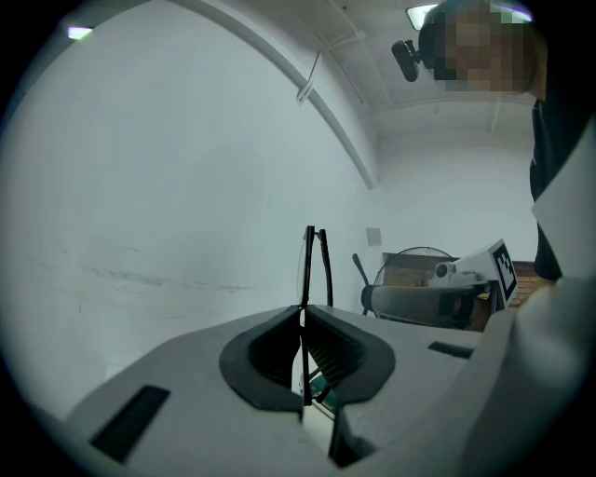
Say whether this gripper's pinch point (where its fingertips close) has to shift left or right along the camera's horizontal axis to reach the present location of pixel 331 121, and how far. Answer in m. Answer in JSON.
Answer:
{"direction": "right", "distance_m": 0.216}

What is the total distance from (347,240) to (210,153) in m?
1.009

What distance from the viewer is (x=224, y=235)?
406mm

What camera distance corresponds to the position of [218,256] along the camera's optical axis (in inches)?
15.42

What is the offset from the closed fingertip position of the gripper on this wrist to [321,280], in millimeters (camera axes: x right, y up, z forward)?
(124, -208, 706)

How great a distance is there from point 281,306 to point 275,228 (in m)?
0.343

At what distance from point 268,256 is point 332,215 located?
0.526 meters

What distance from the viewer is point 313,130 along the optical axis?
0.708m

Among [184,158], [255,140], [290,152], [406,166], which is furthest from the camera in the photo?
[406,166]

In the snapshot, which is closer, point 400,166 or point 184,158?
point 184,158

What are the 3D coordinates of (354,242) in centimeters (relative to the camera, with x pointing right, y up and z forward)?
(47.6, -4.7, 117.9)

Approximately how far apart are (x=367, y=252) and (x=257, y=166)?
146.0cm

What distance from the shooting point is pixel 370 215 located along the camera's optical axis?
1487 millimetres

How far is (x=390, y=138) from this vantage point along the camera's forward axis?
1.663 m

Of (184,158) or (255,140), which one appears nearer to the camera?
(184,158)

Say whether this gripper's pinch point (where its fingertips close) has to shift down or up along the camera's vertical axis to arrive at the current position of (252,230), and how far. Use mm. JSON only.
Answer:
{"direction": "up", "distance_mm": 77}

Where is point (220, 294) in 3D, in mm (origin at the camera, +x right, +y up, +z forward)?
(-252, -183, 395)

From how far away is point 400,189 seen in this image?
4.772ft

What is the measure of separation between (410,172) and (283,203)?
71.61 inches

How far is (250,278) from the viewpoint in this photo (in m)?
0.477

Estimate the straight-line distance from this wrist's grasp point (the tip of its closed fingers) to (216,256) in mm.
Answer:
379

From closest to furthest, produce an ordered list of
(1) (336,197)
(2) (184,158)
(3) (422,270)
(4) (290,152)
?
(2) (184,158)
(4) (290,152)
(1) (336,197)
(3) (422,270)

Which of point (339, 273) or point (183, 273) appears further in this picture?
point (339, 273)

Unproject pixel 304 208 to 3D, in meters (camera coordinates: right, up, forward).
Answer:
(0.026, 0.142, 0.679)

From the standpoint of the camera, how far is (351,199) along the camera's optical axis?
43.86 inches

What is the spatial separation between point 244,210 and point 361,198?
1213 millimetres

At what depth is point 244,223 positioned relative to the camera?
17.86 inches
